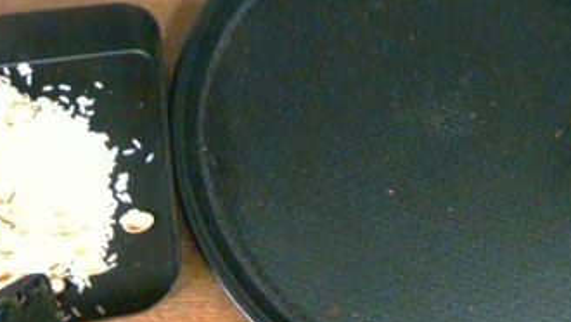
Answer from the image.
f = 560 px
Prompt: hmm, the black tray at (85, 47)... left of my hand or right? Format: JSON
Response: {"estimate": "left"}

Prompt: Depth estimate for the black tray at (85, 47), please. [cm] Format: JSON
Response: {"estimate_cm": 36.8}

